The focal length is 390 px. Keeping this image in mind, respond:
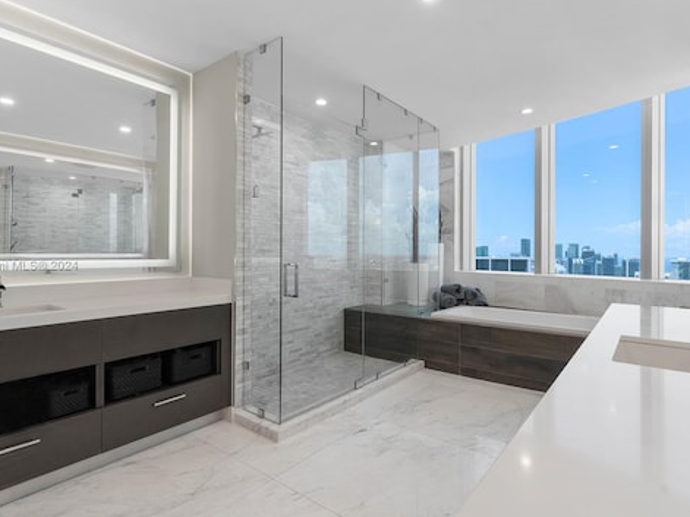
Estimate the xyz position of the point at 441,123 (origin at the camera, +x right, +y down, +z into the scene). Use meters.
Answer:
(1.08, -1.48, 4.31)

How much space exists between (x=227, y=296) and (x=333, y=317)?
1.36 m

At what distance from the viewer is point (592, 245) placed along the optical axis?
4.81 m

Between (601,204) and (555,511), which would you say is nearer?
(555,511)

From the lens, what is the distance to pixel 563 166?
5.10 meters

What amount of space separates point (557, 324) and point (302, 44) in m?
3.42

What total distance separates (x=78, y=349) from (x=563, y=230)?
5277mm

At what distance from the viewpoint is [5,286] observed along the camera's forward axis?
2292 mm

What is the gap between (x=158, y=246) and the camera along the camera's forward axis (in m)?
3.10

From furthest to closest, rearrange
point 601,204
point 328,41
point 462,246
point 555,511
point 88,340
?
point 462,246, point 601,204, point 328,41, point 88,340, point 555,511

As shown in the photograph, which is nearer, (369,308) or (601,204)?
(369,308)

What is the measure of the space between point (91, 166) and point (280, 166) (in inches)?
50.8

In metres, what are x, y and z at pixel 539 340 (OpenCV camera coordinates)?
(1.71, 0.72, 3.33)

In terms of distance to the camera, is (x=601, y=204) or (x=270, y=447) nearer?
(x=270, y=447)

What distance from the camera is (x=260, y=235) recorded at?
9.93 ft

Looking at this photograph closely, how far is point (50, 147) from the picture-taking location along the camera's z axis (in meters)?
2.60

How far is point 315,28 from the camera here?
99.0 inches

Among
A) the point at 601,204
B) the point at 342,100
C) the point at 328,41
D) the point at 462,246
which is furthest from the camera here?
the point at 462,246

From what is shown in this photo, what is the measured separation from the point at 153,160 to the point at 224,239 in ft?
2.77

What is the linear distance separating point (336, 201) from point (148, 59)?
6.18ft

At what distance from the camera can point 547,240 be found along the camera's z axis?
5130 millimetres

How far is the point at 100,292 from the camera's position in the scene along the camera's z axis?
268cm

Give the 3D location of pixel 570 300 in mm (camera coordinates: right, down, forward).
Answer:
(2739, 519, 4616)
